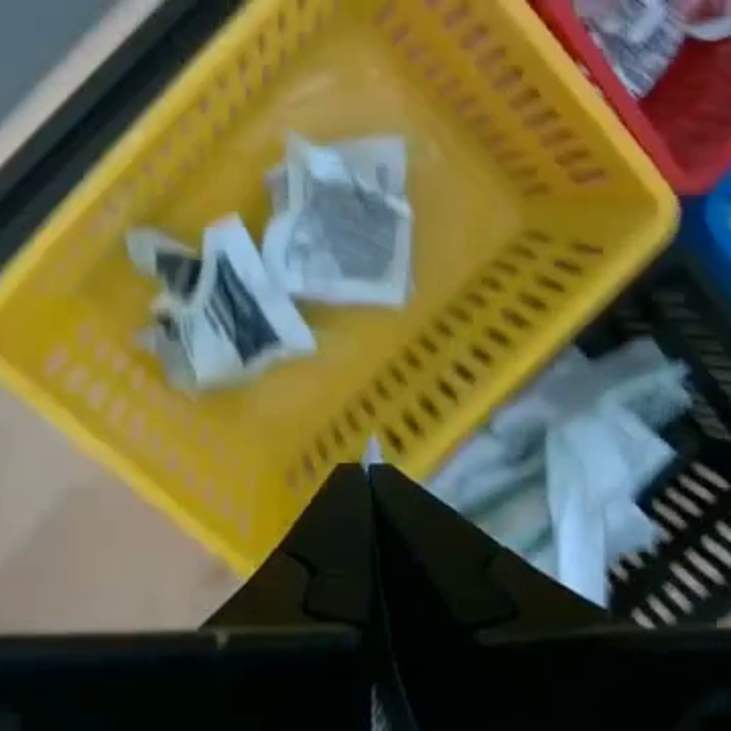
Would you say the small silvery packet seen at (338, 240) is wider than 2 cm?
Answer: Yes
